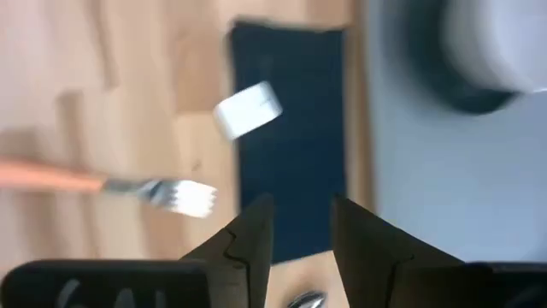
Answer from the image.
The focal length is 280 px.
Roughly how long would you say the white tag seen at column 247, row 110 is?
a: 3.7 cm
b: 2.3 cm
c: 10.0 cm
d: 6.1 cm
d
How wide is the white tag seen at column 247, row 110 where the fingers would close on it?
a: 7.9 cm
b: 3.8 cm
b
what depth is the white tag seen at column 247, row 110 at
a: 25.4 cm
b: 43.7 cm
a
